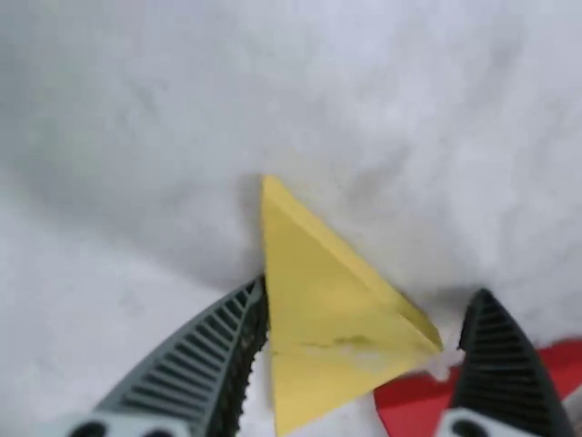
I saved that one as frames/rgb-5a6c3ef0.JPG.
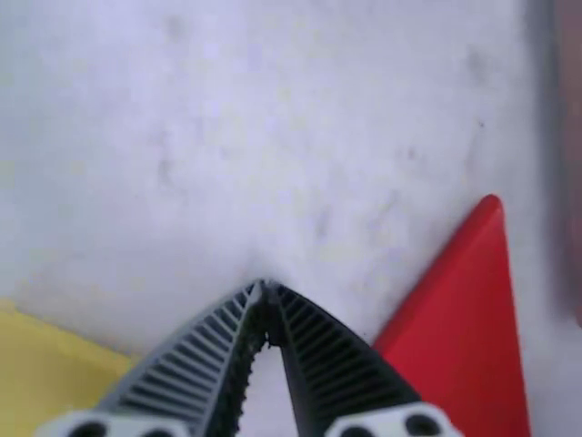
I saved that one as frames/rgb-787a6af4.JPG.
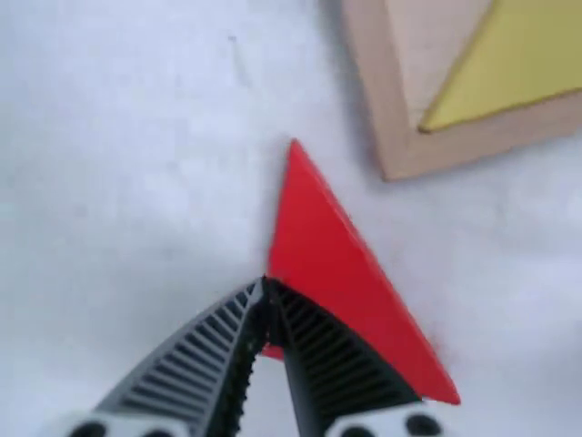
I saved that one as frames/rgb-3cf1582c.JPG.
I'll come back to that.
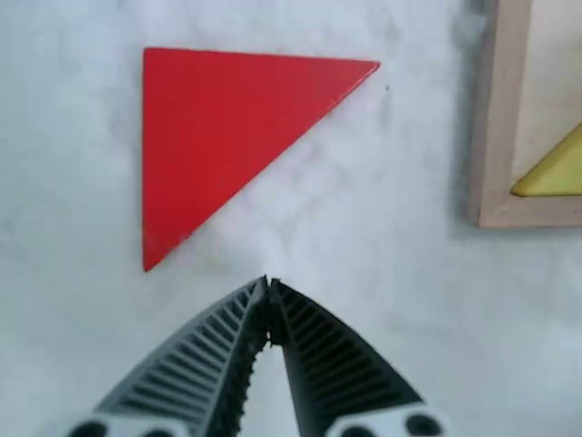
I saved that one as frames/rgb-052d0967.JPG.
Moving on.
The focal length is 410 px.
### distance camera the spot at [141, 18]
124 mm

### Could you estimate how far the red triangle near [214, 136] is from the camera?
128 mm

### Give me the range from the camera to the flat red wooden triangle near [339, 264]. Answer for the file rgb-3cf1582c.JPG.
115 mm

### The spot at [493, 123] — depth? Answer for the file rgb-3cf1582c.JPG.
102 mm

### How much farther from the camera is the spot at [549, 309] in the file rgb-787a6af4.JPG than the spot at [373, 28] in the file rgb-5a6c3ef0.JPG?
33 mm

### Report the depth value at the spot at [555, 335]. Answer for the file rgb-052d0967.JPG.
140 mm

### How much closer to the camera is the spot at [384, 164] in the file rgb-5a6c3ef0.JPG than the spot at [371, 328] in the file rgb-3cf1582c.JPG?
27 mm

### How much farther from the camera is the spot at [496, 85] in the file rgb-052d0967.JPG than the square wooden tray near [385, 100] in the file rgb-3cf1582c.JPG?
26 mm

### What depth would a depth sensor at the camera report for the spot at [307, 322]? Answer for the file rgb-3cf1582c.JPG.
106 mm

